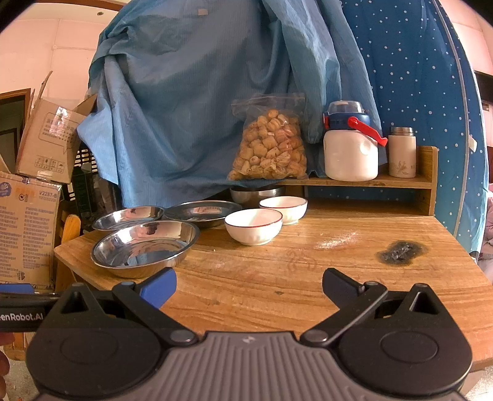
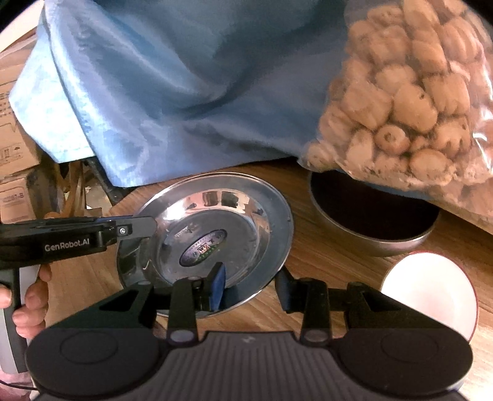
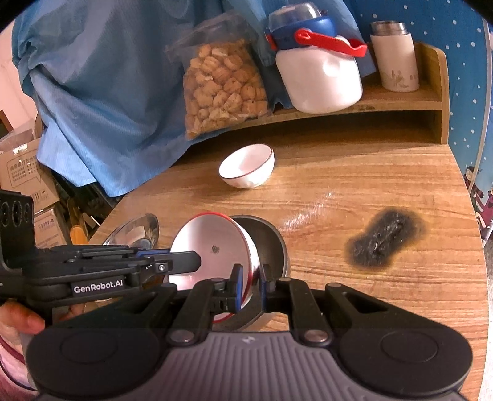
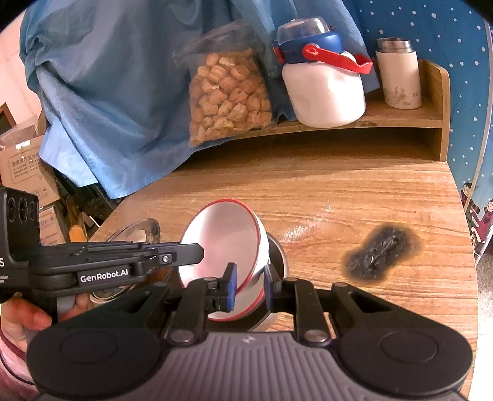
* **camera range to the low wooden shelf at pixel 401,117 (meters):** 0.243
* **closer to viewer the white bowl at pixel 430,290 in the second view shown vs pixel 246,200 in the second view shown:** white bowl at pixel 430,290 in the second view shown
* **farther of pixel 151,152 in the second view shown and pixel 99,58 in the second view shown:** pixel 151,152 in the second view shown
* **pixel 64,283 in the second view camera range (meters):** 0.218
